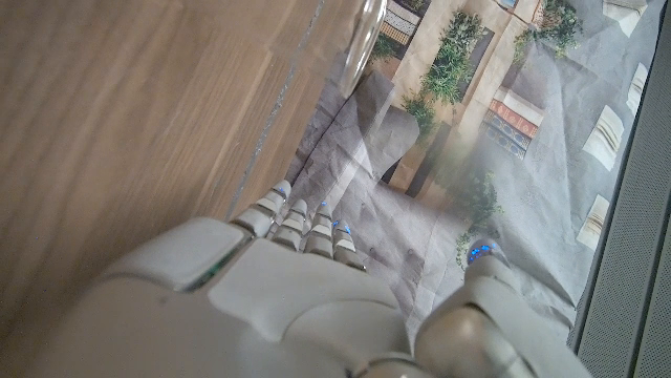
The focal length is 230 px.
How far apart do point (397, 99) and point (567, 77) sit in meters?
0.49

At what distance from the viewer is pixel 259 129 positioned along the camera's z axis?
0.29m

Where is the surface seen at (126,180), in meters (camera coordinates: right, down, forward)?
(-0.118, -0.009, 0.129)

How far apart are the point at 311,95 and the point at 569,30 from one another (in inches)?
30.98

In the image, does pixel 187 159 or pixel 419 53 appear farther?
pixel 419 53

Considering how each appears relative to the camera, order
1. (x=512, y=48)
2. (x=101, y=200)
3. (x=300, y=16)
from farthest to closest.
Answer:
(x=512, y=48) → (x=300, y=16) → (x=101, y=200)

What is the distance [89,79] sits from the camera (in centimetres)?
9.3

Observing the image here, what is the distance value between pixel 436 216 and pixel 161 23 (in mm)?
592

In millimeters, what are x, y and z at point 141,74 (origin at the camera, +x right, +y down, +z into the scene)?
(-96, -55, 113)

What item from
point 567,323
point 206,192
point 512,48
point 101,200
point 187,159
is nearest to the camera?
point 101,200

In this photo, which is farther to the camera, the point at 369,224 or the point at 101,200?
the point at 369,224

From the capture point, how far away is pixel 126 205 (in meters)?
0.14

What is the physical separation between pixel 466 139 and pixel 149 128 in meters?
0.66

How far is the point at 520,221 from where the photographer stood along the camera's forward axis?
1.948 feet

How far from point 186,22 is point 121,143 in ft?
0.22

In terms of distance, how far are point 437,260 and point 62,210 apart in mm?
611

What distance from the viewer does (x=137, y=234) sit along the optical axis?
15.4 centimetres

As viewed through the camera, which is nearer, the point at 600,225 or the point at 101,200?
the point at 101,200

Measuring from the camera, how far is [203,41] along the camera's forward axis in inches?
5.63

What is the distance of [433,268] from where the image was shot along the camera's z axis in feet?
1.87

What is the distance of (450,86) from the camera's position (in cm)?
62.5

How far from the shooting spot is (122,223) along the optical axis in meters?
0.14

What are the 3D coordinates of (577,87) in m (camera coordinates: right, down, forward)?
(0.661, -0.281, 0.648)
